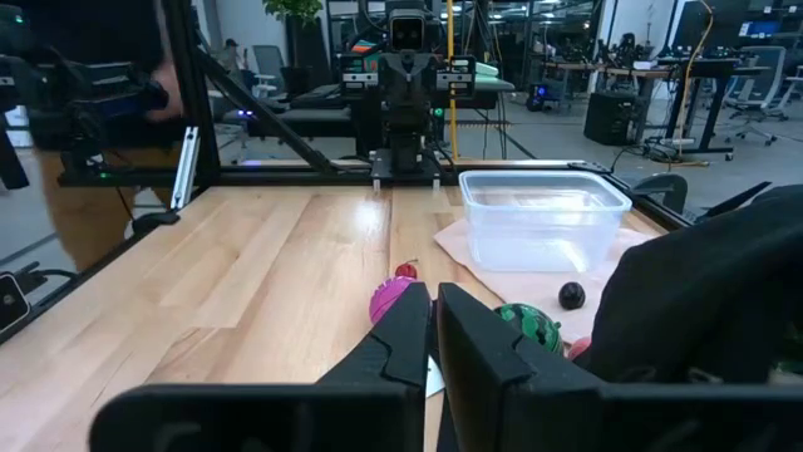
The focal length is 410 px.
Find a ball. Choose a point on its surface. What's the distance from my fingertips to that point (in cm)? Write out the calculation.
Where the fingertips would meet: pixel (438, 299), depth ≈ 10.9 cm
Ball: pixel (525, 318), depth ≈ 29.6 cm
Forward = object depth − fingertip depth = 29.6 − 10.9 = 18.7 cm
Right of the fingertips ≈ 8.1 cm
Down from the fingertips ≈ 4.5 cm
Straight-line distance = √(forward² + right² + down²) = √(18.7² + 8.1² + 4.5²) = 20.9 cm
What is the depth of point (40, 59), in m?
0.643
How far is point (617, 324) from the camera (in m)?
0.199
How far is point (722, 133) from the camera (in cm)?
445.2
